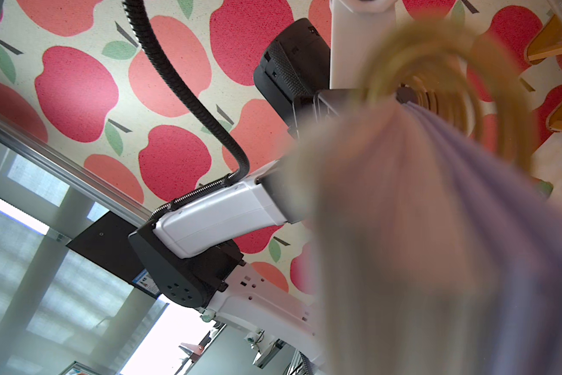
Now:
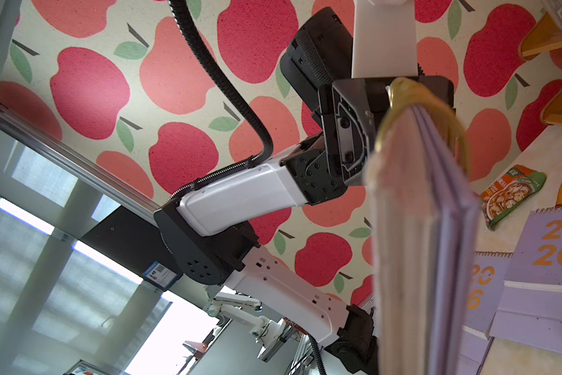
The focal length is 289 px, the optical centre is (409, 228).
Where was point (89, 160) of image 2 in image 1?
[76, 163]
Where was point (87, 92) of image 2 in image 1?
[74, 93]
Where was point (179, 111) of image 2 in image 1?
[170, 114]
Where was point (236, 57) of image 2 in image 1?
[229, 59]
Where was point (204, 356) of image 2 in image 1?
[200, 358]
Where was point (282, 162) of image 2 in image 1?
moved
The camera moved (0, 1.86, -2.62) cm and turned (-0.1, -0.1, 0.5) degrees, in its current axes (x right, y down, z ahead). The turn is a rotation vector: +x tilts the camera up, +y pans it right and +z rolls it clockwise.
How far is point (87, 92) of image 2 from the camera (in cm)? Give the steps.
In image 1: (74, 93)
Lens distortion: small, but non-square pixels can throw off triangulation
Estimated depth ≈ 64.4 cm
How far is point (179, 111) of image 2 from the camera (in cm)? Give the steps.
In image 1: (170, 114)
Lens distortion: small, but non-square pixels can throw off triangulation
Estimated depth ≈ 66.7 cm
